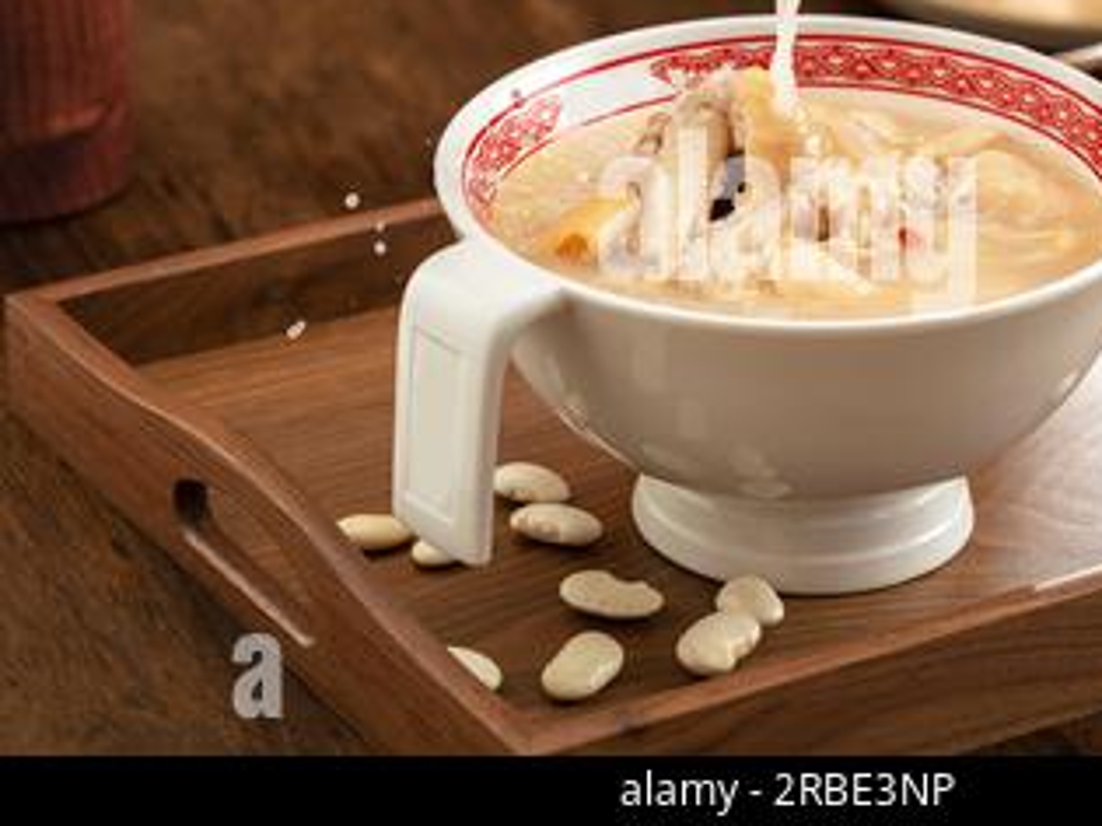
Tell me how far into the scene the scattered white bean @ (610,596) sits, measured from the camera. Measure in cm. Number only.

112.4

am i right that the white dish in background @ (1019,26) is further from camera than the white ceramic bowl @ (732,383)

yes

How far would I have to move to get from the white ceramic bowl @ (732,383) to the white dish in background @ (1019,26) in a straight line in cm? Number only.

44.2

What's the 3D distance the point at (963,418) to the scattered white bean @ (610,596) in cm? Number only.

10.0

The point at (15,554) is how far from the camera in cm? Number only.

116.0

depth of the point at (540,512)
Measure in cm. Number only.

115.8

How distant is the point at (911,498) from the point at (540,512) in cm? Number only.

9.4

